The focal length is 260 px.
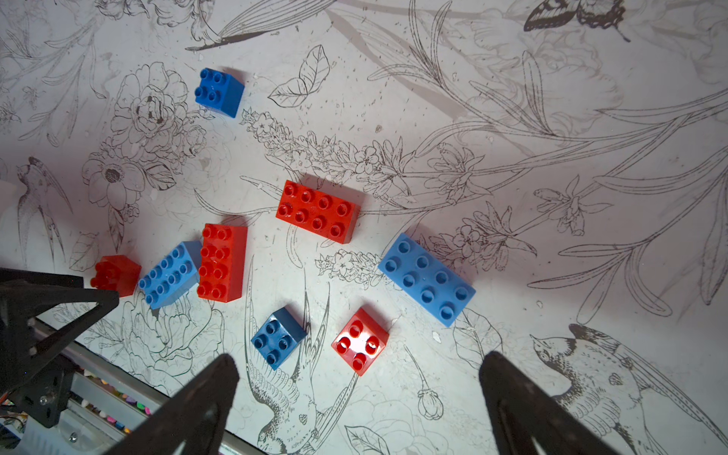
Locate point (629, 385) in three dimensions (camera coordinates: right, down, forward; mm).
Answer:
(180, 101, 169)

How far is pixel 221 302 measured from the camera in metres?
0.227

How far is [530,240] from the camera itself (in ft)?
0.610

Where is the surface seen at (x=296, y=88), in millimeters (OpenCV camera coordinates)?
(-57, -116, 237)

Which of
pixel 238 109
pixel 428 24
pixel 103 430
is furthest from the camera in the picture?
pixel 103 430

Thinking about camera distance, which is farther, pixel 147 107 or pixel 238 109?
pixel 147 107

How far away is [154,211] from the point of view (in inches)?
10.78

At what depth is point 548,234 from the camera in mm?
184

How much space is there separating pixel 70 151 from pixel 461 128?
1.458ft

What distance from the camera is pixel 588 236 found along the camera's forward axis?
0.582 ft

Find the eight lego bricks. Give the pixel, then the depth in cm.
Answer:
(278, 341), 20.8 cm

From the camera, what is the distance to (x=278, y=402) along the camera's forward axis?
0.757ft

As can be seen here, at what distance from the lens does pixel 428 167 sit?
0.206 m

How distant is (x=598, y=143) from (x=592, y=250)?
0.070 m

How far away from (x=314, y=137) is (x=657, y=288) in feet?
0.885

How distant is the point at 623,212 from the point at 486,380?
168 mm

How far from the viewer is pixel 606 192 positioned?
176 mm

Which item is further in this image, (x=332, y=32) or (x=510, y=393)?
(x=332, y=32)
